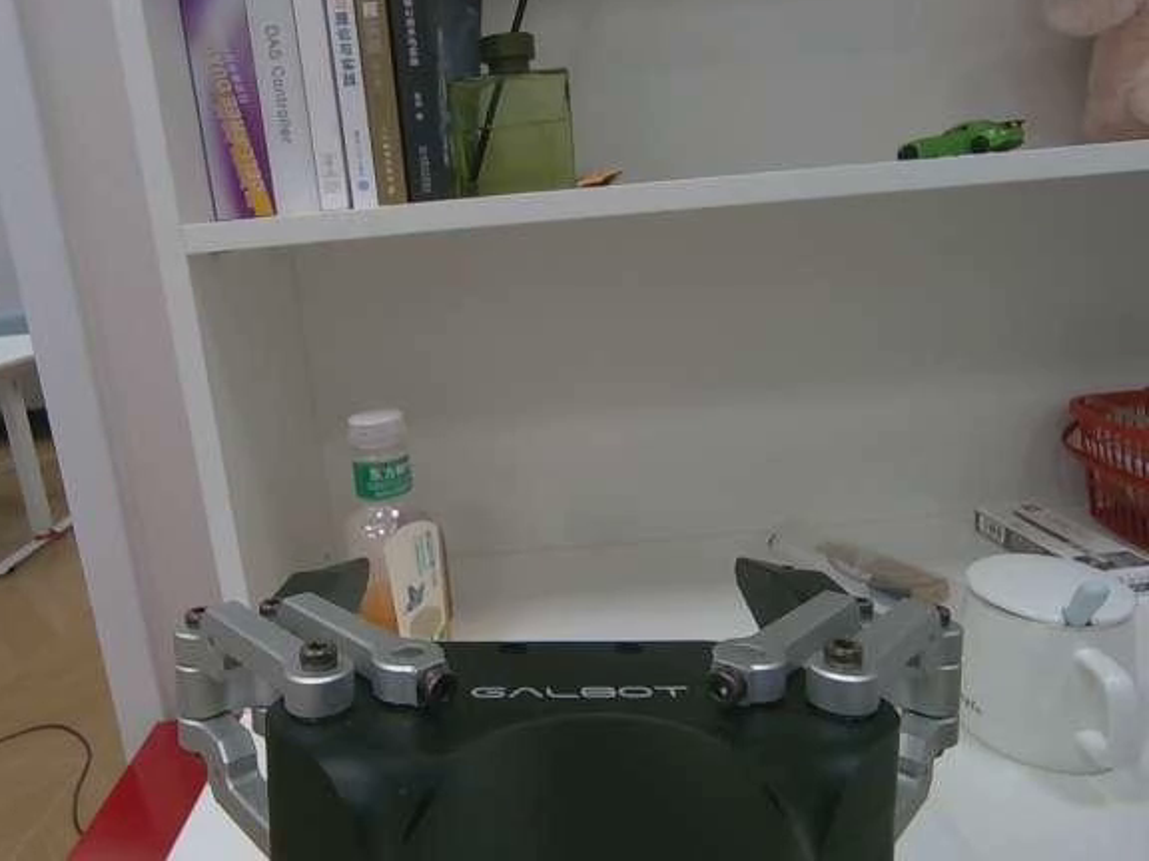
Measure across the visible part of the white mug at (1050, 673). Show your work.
Real size ≈ 12.2 cm
Opposite edges: (1050, 557), (1050, 770)
Size in the image = 770 − 557 = 213 px
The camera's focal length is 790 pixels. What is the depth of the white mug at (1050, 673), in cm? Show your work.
Distance from the camera = focal length × real size / size in the image = 790 × 12.2 / 213 = 45.2 cm
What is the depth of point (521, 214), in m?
0.481
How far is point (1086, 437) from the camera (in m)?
0.715
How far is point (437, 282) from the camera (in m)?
0.731
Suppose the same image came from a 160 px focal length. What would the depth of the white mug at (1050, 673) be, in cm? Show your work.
Distance from the camera = focal length × real size / size in the image = 160 × 12.2 / 213 = 9.2 cm
